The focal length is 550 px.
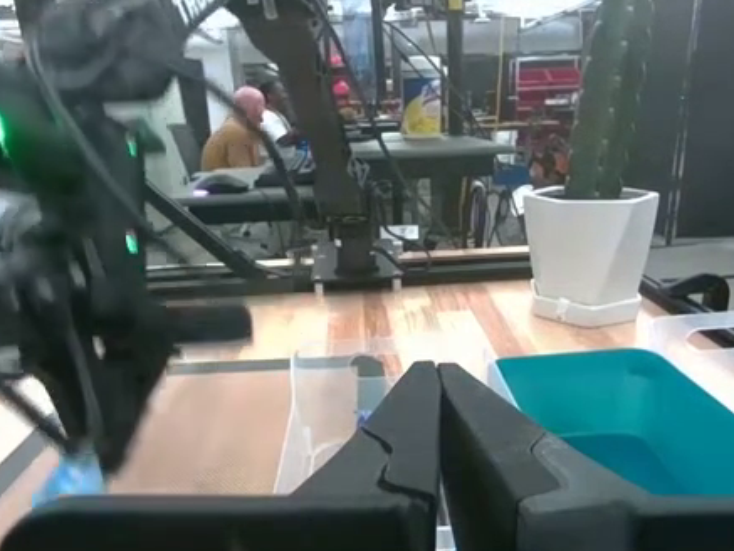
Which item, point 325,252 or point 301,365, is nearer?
point 301,365

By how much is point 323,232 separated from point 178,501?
0.76 metres

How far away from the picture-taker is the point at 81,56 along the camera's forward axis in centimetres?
30.7

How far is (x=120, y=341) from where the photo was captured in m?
0.31

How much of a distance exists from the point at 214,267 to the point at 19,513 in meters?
0.49

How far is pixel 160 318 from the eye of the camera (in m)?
0.29

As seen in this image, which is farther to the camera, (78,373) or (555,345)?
(555,345)

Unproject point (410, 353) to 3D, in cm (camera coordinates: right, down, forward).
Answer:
(4.4, 7.9, 54.9)

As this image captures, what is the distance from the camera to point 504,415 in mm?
79

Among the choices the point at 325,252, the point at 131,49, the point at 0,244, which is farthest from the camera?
the point at 325,252

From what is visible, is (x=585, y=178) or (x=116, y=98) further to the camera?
(x=585, y=178)

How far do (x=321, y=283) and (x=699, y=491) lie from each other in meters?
0.52

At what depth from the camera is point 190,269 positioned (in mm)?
818

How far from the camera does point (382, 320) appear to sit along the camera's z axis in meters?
0.66

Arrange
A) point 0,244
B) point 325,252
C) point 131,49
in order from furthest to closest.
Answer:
point 325,252
point 131,49
point 0,244

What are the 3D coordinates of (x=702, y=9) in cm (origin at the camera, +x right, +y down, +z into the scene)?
(195.0, -154.5, 312.8)

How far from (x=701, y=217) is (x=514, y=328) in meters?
3.49

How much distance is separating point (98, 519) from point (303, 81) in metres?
0.60

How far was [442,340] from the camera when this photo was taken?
577mm

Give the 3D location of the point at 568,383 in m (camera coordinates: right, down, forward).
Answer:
(0.149, 0.080, 0.397)

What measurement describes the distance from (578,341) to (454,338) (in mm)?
132

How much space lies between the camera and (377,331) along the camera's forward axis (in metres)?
0.62

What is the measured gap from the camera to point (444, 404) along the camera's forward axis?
86mm
